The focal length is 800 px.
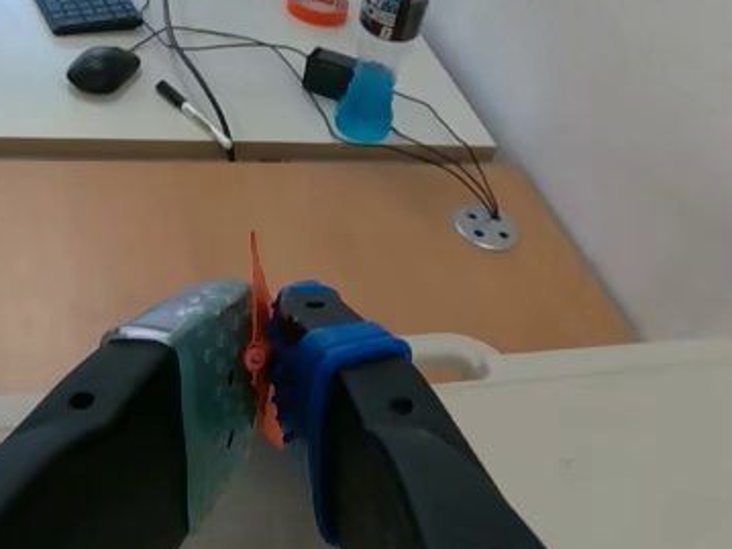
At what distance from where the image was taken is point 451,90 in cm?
109.3

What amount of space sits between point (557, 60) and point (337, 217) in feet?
1.062

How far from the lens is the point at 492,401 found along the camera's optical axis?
414 mm

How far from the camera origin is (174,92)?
3.015ft

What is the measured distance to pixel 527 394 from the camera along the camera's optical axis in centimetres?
42.2

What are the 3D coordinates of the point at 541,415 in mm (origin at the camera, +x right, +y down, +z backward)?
(91, 73, -415)

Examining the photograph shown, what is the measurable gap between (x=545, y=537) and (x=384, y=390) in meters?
0.298

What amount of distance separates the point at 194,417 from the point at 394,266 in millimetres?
708

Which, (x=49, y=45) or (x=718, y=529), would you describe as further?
(x=49, y=45)

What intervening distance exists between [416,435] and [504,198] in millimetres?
883

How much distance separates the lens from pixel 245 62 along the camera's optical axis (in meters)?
1.021

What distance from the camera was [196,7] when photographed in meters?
1.097

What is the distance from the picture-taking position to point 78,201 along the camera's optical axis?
77.7cm

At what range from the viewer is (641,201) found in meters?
0.821

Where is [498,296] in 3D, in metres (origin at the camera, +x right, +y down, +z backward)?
(0.134, 0.023, -0.816)

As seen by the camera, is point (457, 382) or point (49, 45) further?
point (49, 45)

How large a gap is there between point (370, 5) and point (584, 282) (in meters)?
0.376

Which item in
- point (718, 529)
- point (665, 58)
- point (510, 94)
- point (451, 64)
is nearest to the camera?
point (718, 529)

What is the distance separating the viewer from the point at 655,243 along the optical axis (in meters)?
0.809

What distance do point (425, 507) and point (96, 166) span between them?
0.811 meters

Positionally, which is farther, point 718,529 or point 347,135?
point 347,135

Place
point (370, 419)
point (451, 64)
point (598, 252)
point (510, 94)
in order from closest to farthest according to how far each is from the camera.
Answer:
point (370, 419) → point (598, 252) → point (510, 94) → point (451, 64)

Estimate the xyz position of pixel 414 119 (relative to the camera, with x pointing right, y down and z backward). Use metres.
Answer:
(0.061, -0.195, -1.014)
